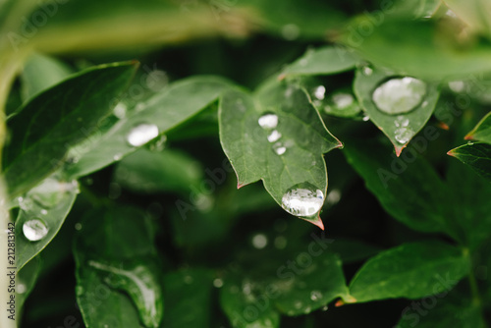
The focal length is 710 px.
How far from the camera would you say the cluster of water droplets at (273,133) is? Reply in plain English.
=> The cluster of water droplets at (273,133) sits 107 millimeters from the camera.
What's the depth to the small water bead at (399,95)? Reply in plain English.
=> The scene depth at the small water bead at (399,95) is 107 millimeters.
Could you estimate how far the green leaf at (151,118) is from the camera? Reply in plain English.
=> The distance between the lens and the green leaf at (151,118) is 114 millimeters.
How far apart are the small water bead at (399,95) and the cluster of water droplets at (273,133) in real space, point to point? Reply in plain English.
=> Between the small water bead at (399,95) and the cluster of water droplets at (273,133), the distance is 20 millimeters.
